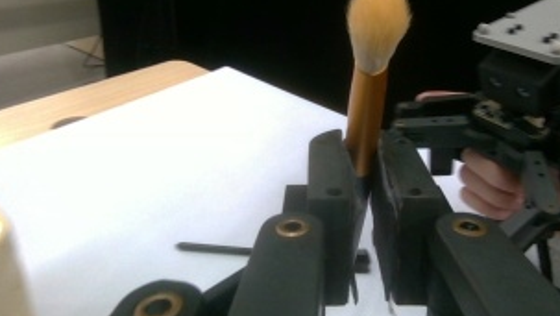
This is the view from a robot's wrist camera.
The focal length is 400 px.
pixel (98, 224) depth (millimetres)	345
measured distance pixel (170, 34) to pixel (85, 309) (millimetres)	1311
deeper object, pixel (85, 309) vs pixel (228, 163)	pixel (228, 163)
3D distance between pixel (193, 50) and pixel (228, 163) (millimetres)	1099
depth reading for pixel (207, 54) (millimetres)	1413
